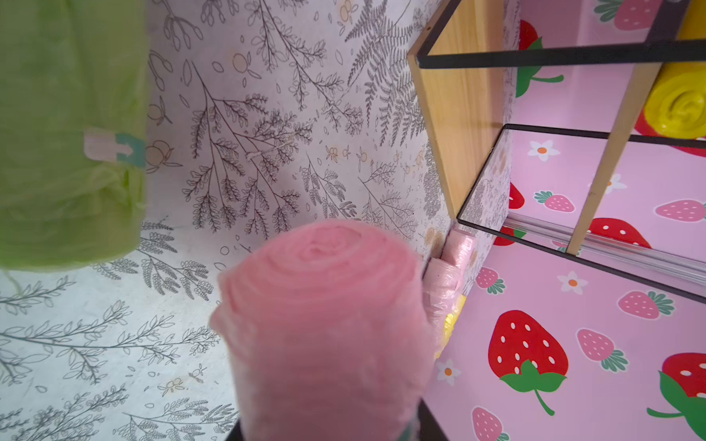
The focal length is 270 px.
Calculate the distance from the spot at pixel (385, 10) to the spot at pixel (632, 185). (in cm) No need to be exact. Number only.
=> 67
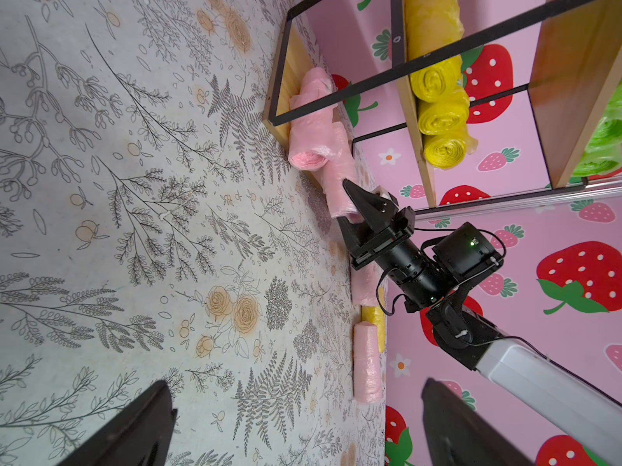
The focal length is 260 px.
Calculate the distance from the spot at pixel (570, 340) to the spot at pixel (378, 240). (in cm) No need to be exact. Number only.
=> 63
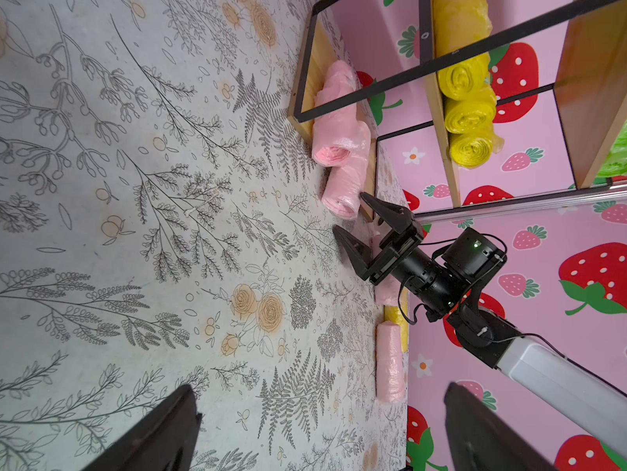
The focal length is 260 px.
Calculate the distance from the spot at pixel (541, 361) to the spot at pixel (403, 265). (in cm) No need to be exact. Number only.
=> 19
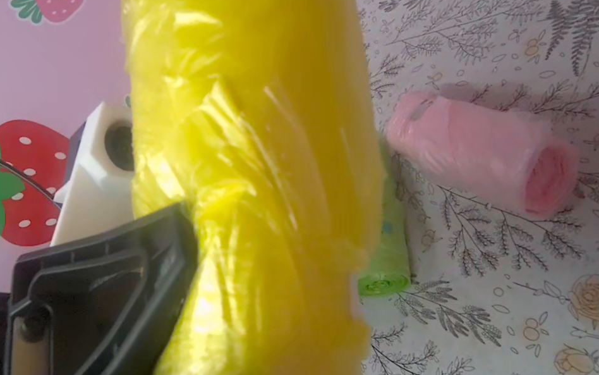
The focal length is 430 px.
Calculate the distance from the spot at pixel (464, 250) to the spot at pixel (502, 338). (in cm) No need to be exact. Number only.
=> 7
